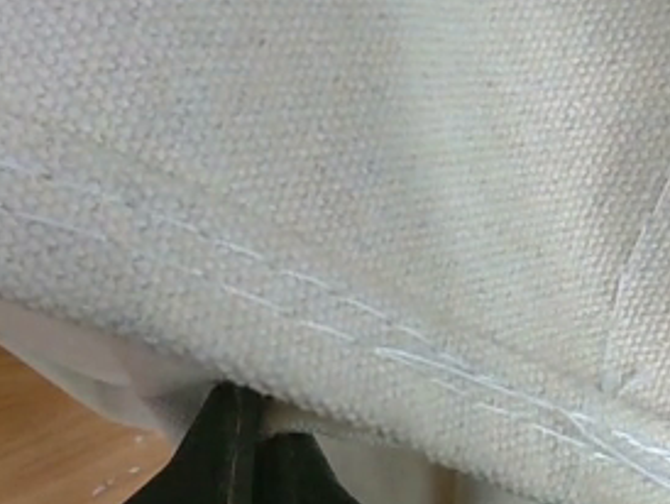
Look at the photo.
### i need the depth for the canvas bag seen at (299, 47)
0.084 m.

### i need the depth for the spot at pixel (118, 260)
0.074 m.

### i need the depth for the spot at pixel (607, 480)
0.101 m.

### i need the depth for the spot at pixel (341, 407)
0.084 m.

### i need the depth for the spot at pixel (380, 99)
0.088 m.

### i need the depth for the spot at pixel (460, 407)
0.092 m.

